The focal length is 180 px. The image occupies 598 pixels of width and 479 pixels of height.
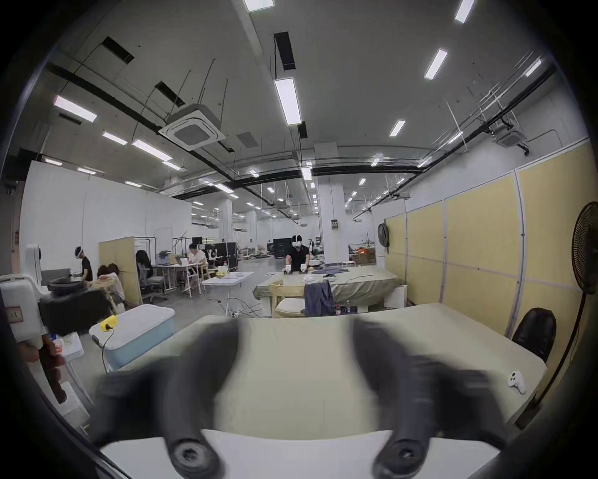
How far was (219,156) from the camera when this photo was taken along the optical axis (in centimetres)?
702.9

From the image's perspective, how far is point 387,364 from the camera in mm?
607

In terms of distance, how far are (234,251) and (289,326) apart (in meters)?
6.87

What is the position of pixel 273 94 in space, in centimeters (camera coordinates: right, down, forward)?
(-72.1, -413.5, 390.4)

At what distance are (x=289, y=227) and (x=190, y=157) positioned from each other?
19.537 ft

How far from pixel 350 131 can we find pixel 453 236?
21.017 feet

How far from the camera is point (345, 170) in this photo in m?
6.30

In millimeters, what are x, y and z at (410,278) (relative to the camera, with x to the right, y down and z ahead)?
(1645, 563, 2240)

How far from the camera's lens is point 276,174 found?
6636mm

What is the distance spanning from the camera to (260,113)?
467.0cm

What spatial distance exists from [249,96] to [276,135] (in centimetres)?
232.5

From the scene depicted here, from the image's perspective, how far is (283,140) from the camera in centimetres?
644.9

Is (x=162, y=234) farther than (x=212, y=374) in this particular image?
Yes

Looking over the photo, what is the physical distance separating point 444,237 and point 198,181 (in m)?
9.33

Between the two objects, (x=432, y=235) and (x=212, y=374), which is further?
(x=432, y=235)

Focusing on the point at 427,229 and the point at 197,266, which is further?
the point at 197,266

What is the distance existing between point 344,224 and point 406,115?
4.97 m

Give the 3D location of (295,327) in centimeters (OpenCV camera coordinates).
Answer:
(-2.8, 59.5, 111.6)

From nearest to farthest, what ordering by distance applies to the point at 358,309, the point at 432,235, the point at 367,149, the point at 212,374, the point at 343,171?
the point at 212,374 < the point at 432,235 < the point at 358,309 < the point at 343,171 < the point at 367,149

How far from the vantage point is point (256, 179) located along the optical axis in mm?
6704

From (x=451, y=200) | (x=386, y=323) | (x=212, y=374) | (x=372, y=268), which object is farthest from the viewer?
(x=372, y=268)

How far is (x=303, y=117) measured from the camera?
5185 millimetres

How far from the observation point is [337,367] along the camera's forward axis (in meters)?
0.66
